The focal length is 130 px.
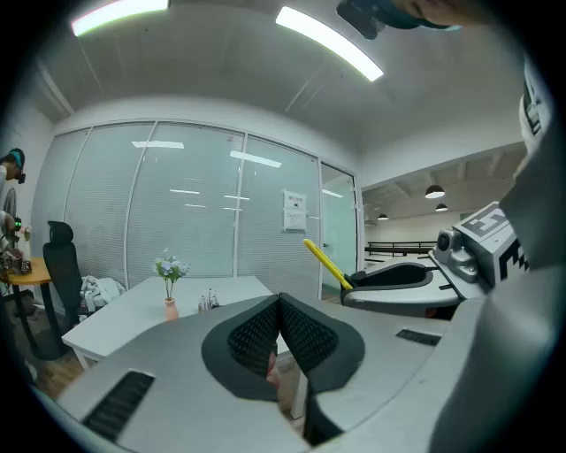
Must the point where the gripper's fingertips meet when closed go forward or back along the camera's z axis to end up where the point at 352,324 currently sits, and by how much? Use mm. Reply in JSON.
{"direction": "back", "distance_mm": 57}

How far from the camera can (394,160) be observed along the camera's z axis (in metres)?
1.856

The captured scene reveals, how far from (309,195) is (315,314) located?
1.814m

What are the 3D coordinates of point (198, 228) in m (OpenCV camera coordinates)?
(-0.806, 0.022, 1.145)

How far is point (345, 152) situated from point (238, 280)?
9.190ft

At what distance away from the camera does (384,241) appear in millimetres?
3765

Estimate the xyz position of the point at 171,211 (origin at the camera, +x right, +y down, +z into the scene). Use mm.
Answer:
(-1056, -145, 1036)

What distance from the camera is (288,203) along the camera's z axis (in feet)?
5.321

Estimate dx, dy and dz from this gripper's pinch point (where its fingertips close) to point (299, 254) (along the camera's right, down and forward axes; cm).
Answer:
(19.1, 29.7, 152.5)

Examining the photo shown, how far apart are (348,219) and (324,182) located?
78.3 cm

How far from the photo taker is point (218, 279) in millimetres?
1137

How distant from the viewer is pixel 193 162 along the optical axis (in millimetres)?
1152

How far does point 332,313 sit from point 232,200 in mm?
1405

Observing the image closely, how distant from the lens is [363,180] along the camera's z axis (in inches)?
94.41

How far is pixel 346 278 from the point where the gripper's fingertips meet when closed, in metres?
0.059

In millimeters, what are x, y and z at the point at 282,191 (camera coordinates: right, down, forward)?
(-10, -427, 1601)

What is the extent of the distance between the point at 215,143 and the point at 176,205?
803 mm

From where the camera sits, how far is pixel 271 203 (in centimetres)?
151.9

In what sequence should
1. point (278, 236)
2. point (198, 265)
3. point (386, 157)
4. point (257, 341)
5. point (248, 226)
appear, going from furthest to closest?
point (386, 157) > point (278, 236) > point (248, 226) > point (198, 265) > point (257, 341)

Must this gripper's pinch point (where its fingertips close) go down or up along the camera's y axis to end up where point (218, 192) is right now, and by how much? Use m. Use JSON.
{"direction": "up", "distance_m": 0.399}

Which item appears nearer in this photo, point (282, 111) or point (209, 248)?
point (209, 248)

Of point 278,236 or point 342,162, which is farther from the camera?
point 342,162

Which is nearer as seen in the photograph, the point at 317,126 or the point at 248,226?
the point at 248,226

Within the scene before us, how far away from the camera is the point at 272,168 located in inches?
61.71

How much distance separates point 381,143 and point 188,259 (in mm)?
3621

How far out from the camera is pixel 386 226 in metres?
3.767

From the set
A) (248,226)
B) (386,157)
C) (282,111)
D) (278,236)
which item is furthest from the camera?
(386,157)
